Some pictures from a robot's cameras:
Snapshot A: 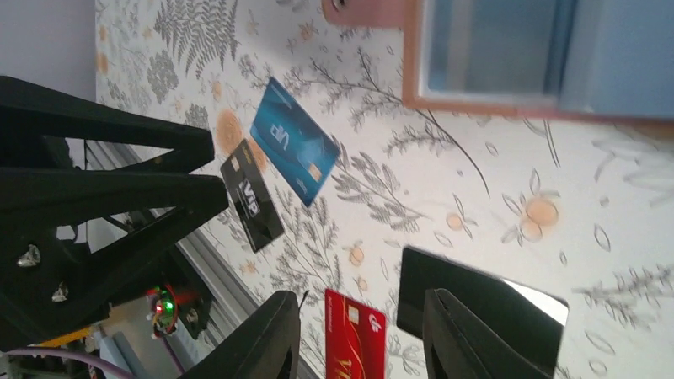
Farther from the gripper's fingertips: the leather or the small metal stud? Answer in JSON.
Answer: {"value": "leather"}
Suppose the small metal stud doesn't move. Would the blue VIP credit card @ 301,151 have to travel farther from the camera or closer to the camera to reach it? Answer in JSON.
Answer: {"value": "closer"}
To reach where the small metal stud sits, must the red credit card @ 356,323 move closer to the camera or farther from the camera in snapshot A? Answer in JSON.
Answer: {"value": "closer"}
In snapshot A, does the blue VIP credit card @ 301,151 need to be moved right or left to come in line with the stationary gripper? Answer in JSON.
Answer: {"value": "right"}
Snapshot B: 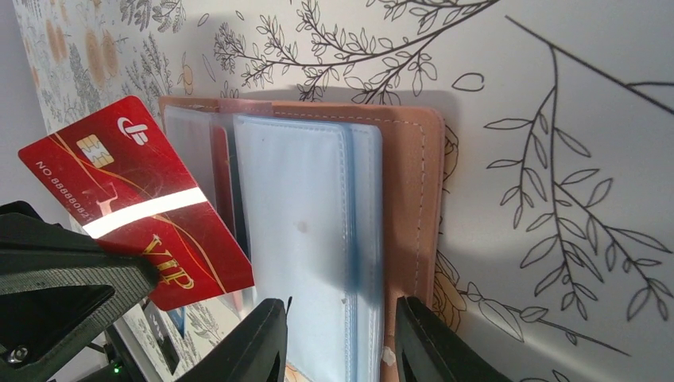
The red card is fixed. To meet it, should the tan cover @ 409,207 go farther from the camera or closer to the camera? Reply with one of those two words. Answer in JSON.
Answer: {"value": "farther"}
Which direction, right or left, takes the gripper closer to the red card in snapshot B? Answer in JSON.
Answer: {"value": "left"}
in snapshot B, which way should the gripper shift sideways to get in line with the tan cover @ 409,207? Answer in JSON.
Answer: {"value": "right"}
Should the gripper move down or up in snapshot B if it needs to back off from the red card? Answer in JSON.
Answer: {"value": "down"}
